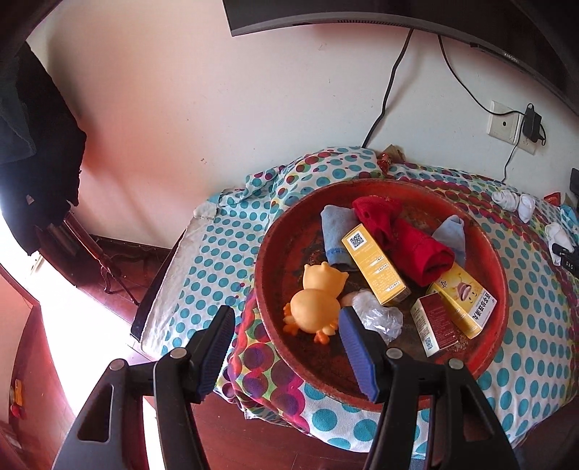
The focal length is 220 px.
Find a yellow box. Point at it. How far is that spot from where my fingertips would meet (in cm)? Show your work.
Where the fingertips would meet: at (285, 307), depth ≈ 13.1 cm
Yellow box: at (376, 267), depth ≈ 20.6 cm
Forward = object depth - fingertip depth = 20.6 - 13.1 = 7.5 cm
Right of the fingertips ≈ 9.0 cm
Down from the fingertips ≈ -1.7 cm
Total distance = √(forward² + right² + down²) = √(7.5² + 9.0² + (-1.7)²) = 11.8 cm
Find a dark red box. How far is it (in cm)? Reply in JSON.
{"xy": [432, 325], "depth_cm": 17.7}
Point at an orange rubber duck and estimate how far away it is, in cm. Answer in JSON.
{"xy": [316, 300], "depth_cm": 20.6}
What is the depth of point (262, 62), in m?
0.338
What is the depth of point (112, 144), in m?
0.598
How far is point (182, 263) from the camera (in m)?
0.525
